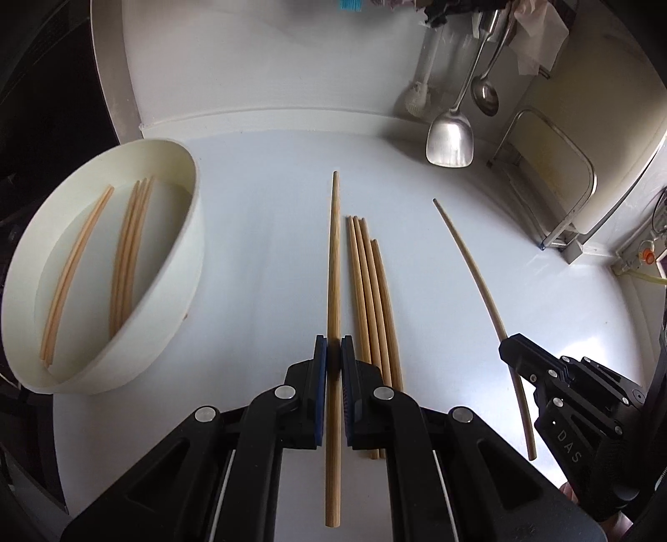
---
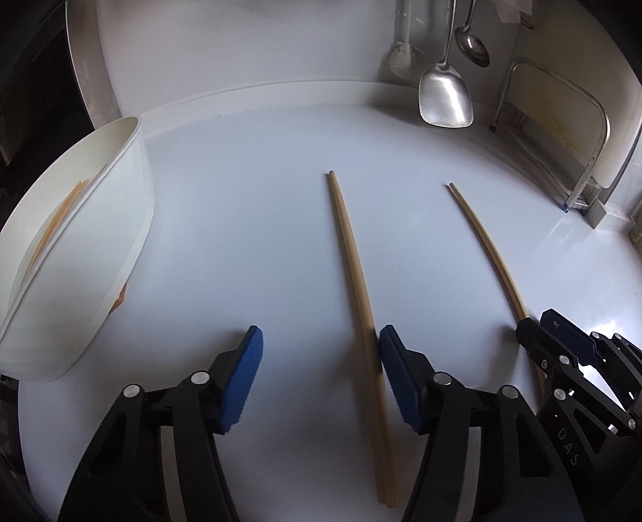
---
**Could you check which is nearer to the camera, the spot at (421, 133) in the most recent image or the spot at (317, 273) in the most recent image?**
spot at (317, 273) in the most recent image

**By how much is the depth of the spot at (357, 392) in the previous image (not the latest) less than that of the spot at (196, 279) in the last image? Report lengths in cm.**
7

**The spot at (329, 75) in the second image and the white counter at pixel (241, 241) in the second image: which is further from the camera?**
spot at (329, 75) in the second image

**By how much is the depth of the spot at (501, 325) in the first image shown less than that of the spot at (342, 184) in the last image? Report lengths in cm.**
4

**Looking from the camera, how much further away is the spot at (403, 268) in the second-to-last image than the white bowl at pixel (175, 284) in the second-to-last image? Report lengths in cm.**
10

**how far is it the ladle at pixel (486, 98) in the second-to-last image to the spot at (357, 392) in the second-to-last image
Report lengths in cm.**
43

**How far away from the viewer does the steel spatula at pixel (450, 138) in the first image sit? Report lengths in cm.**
32

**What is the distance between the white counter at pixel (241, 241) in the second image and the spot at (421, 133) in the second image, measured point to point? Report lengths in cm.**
27

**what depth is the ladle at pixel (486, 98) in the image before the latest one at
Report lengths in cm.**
27

